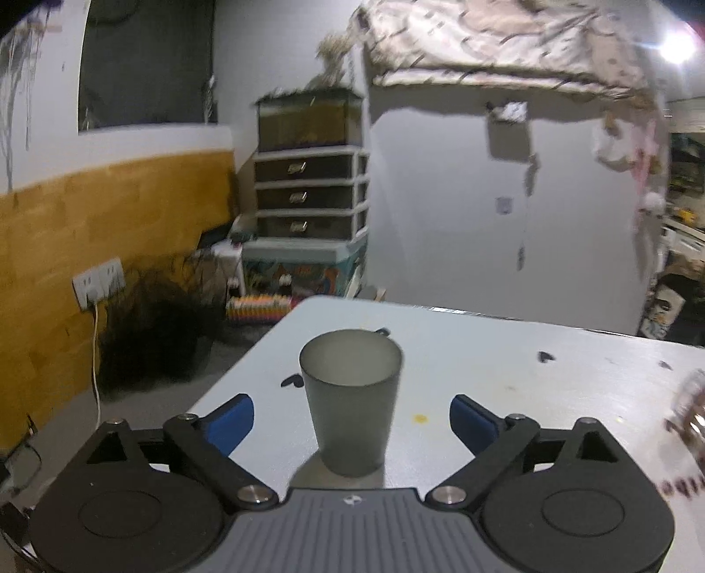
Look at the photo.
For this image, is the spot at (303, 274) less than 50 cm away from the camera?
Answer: nope
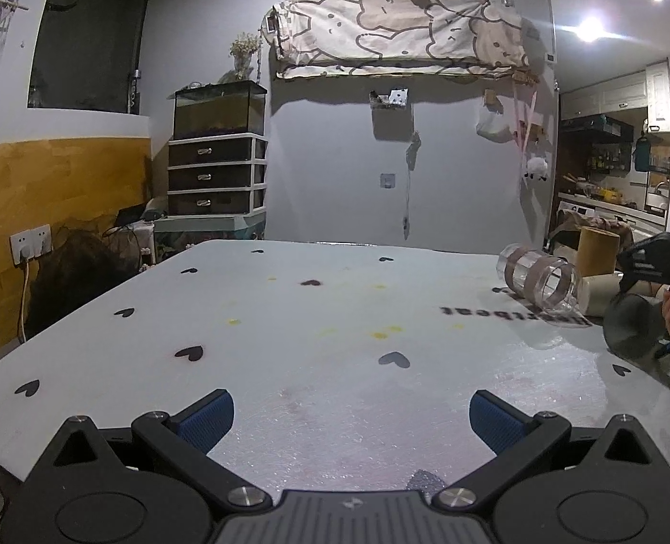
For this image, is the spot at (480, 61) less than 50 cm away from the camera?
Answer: nope
